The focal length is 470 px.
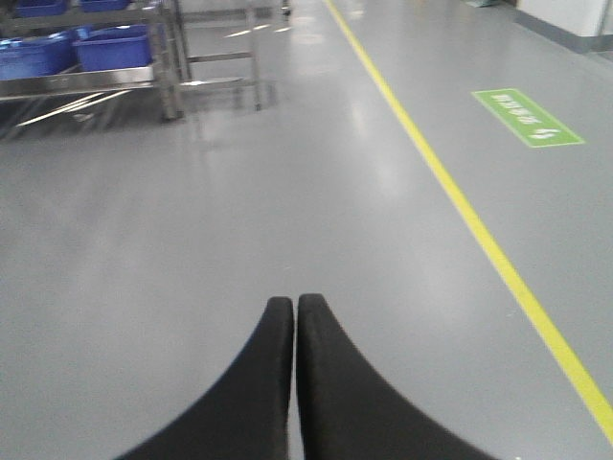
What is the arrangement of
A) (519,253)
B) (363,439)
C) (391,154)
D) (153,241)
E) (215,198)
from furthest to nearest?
(391,154), (215,198), (153,241), (519,253), (363,439)

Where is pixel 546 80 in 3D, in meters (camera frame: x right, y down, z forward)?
(1.571, -0.803, 2.968)

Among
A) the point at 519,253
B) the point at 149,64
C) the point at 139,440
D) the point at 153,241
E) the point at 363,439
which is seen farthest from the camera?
the point at 149,64

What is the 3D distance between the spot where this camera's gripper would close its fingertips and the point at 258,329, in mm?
27

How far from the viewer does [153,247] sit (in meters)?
1.777

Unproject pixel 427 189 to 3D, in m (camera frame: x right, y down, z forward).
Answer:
(0.559, -0.082, 1.987)

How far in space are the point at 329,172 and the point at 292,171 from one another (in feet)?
0.557

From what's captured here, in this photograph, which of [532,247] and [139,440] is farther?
[532,247]

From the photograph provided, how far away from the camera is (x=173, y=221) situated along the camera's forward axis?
191.2 centimetres

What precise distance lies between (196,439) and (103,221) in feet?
6.690

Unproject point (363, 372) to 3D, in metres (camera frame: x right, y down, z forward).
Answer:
(0.012, 0.028, 0.082)

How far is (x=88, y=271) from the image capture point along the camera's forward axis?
1.688m

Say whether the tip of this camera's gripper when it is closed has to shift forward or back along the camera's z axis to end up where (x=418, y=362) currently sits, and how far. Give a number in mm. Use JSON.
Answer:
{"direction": "forward", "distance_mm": 1149}

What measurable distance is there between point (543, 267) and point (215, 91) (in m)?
2.324

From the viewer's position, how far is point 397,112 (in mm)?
2675

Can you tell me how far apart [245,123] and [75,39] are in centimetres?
111.7

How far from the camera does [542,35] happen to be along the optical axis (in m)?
3.746

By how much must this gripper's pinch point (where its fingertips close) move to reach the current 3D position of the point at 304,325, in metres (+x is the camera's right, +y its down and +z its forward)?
(0.002, -0.005, -0.021)

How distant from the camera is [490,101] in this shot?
2739 millimetres

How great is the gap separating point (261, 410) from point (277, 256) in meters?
1.619

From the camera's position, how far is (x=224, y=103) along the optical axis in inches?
116.84

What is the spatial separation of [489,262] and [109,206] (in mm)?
1530

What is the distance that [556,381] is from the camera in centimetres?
119.8

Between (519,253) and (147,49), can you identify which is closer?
(519,253)

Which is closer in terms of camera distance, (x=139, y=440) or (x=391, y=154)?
(x=139, y=440)

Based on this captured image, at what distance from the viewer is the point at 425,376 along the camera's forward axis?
1.233 m

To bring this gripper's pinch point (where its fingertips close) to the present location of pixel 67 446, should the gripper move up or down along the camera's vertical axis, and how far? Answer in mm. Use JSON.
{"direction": "down", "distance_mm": 541}
